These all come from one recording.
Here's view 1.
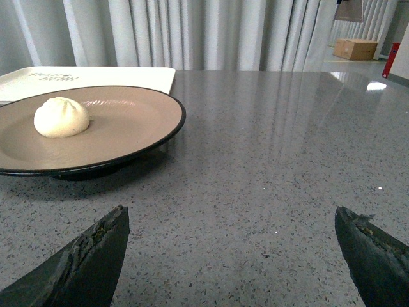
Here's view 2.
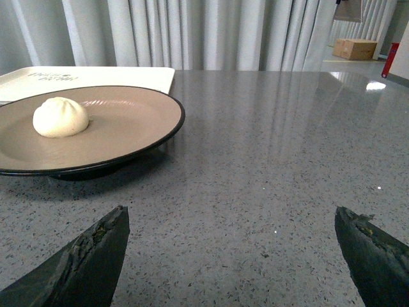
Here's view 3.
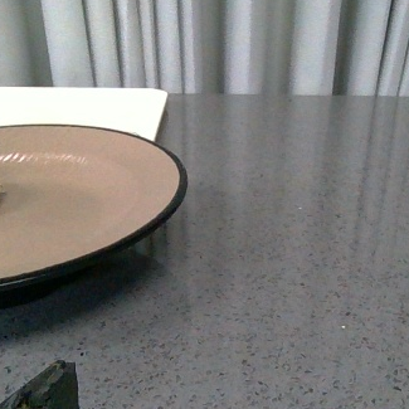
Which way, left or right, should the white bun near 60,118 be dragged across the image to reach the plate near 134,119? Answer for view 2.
right
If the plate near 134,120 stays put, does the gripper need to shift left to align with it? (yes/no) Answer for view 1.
yes
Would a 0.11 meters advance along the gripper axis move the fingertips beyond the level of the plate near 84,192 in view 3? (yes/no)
no
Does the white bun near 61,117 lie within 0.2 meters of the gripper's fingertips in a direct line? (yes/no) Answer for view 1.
no
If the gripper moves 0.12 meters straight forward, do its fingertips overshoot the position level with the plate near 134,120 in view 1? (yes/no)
no
